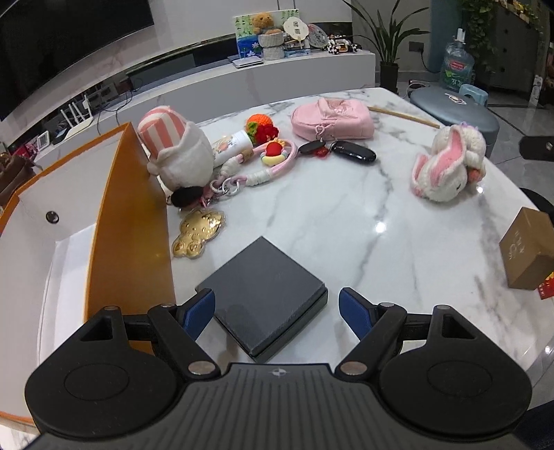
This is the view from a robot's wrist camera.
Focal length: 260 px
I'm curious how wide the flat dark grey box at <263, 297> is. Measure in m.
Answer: 0.070m
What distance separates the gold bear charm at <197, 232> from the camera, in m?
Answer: 0.259m
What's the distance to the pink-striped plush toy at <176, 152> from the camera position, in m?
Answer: 0.249m
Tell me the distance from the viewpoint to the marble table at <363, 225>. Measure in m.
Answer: 0.248m
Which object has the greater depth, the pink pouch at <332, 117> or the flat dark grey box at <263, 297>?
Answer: the pink pouch
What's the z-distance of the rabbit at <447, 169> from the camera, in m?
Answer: 0.214m
